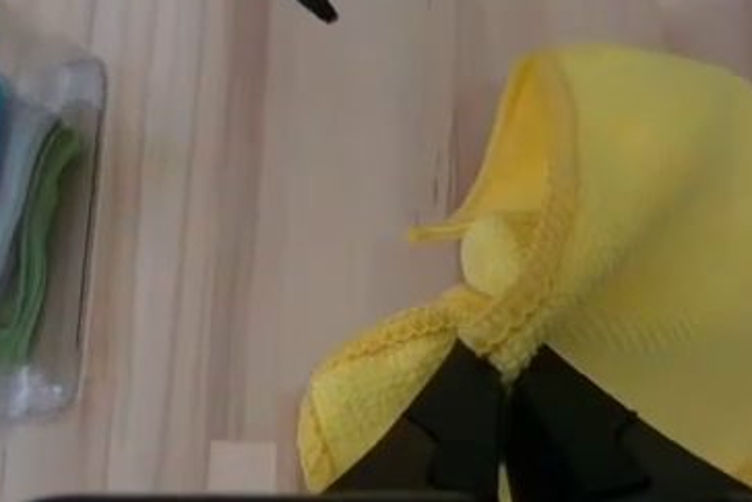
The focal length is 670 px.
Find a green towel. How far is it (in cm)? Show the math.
Location: (9, 339)
Edge pixels: (0, 365), (68, 128)
Span in pixels = sqrt((68 - 0)^2 + (365 - 128)^2) = 247 px
Actual span ≈ 14.5 cm
Distance = focal length * actual span / span in pixels = 670 * 14.5 / 247 = 39.3 cm
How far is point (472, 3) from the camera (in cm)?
32.0
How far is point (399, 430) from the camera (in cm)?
7.1
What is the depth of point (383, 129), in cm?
32.8
